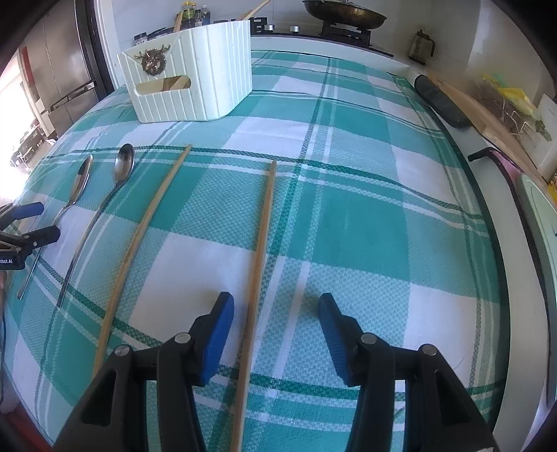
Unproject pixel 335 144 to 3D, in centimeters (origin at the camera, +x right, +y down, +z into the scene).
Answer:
(6.3, -10.1, 20.2)

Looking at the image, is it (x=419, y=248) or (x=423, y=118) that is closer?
(x=419, y=248)

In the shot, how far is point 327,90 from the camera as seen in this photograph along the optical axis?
0.939ft

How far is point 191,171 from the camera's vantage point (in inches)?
7.09

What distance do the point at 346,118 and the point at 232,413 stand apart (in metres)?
0.317

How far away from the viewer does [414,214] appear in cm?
15.8

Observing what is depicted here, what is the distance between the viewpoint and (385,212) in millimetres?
158

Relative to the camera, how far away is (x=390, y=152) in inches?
7.90

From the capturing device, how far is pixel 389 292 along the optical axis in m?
0.125

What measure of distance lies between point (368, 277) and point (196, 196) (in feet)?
0.474

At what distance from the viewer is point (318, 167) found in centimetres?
18.3

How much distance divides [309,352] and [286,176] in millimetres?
135

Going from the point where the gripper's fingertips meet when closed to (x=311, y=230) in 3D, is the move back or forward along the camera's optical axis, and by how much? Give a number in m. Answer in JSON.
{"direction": "forward", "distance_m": 0.020}

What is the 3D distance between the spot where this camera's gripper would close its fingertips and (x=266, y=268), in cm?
2.1

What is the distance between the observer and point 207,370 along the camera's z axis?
0.218 feet

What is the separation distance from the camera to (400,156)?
0.651 ft

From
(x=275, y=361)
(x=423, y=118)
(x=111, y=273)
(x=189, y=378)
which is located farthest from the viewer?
(x=423, y=118)

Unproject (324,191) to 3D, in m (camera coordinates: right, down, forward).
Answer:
(0.041, -0.040, 0.168)

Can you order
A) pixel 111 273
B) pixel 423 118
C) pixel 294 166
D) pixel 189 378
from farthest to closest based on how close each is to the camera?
pixel 423 118, pixel 294 166, pixel 111 273, pixel 189 378

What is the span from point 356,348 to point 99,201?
0.251m

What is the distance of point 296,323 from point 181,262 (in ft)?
0.280

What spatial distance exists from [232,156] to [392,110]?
11.09 inches

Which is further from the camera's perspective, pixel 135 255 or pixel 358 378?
pixel 135 255

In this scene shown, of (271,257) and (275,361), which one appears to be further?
(271,257)

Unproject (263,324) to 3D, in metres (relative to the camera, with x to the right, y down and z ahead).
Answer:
(-0.007, 0.049, 0.118)

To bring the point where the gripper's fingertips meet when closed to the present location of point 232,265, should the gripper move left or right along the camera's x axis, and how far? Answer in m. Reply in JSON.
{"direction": "left", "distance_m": 0.028}

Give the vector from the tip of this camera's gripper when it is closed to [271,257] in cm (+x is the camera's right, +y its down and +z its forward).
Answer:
(-0.3, -2.5, 1.0)
